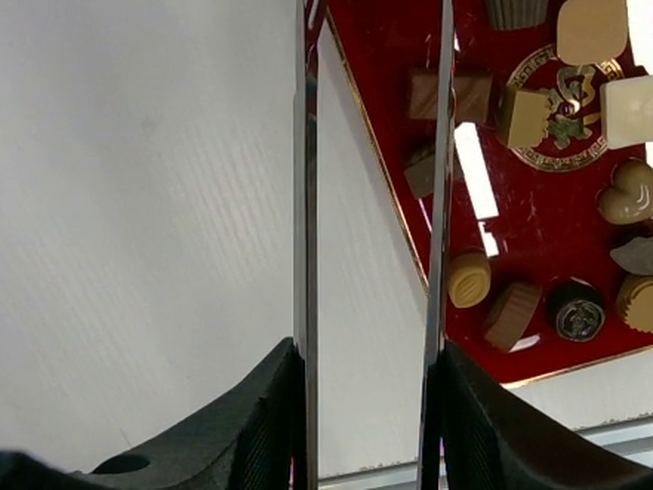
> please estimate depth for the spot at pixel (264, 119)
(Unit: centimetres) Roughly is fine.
Roughly 27 centimetres
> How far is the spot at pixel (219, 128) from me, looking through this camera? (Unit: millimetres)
Roughly 272 millimetres
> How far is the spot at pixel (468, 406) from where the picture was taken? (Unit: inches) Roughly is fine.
Roughly 4 inches
